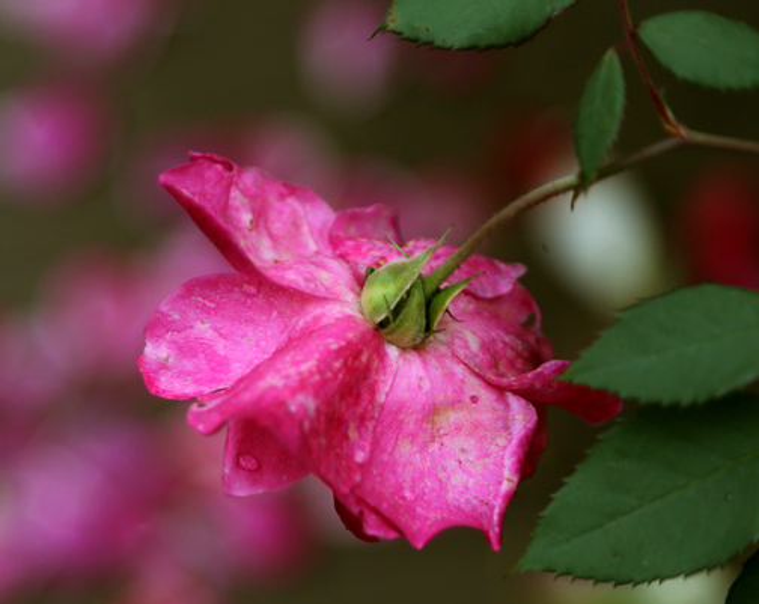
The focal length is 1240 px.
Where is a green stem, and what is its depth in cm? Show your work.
Location: (573, 187)
Endpoints: (425, 280), (753, 142)
Apparent size = √((753 − 425)² + (280 − 142)²) = 356 px
True size ≈ 5.3 cm
Distance from the camera = focal length × true size ÷ apparent size = 1240 × 5.3 ÷ 356 = 18.5 cm
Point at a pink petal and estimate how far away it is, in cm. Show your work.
Location: (313, 398)
Endpoints: (199, 431), (392, 374)
Apparent size = √((392 − 199)² + (431 − 374)²) = 201 px
True size ≈ 2.8 cm
Distance from the camera = focal length × true size ÷ apparent size = 1240 × 2.8 ÷ 201 = 17.3 cm
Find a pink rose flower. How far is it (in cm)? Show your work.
Location: (347, 366)
Endpoints: (161, 181), (532, 470)
Apparent size = √((532 − 161)² + (470 − 181)²) = 470 px
True size ≈ 6.9 cm
Distance from the camera = focal length × true size ÷ apparent size = 1240 × 6.9 ÷ 470 = 18.2 cm
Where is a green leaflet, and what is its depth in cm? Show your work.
Location: (600, 113)
Endpoints: (583, 181), (613, 50)
Apparent size = √((613 − 583)² + (181 − 50)²) = 134 px
True size ≈ 2.0 cm
Distance from the camera = focal length × true size ÷ apparent size = 1240 × 2.0 ÷ 134 = 18.5 cm
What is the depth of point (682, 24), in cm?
19.8
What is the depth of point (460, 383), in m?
0.189
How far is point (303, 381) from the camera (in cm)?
17.0
